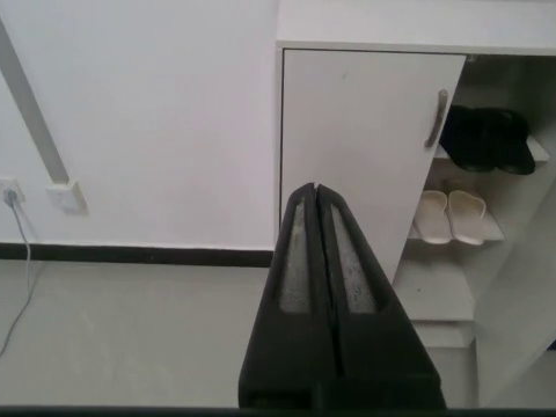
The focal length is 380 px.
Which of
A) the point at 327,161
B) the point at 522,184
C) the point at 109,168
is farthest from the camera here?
the point at 109,168

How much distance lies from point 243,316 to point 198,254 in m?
0.234

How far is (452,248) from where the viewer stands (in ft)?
3.430

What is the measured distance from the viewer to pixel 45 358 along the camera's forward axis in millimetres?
963

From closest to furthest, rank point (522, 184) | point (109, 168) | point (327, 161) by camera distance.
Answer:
point (327, 161) → point (522, 184) → point (109, 168)

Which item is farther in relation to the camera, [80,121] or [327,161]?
[80,121]

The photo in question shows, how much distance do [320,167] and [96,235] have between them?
79.2 cm

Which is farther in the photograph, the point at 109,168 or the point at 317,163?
the point at 109,168

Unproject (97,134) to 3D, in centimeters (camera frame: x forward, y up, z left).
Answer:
(89.2, 17.1, 41.8)

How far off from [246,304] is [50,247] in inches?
24.05

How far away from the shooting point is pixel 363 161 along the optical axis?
1.965 feet

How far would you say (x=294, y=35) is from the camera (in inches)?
19.18

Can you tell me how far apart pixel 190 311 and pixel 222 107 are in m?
0.566

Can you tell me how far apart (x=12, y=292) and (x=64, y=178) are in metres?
0.408

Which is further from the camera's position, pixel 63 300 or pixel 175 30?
pixel 63 300

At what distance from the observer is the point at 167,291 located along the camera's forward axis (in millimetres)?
1102

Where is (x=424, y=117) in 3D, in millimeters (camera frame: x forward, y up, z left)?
(550, 132, -213)

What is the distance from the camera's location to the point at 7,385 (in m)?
0.919

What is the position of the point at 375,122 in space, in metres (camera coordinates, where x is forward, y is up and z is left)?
(0.554, 0.126, -0.143)

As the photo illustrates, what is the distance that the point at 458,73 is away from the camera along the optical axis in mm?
507

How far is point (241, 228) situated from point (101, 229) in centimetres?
40.2

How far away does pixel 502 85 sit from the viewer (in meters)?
0.793

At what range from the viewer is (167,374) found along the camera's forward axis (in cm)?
93.4
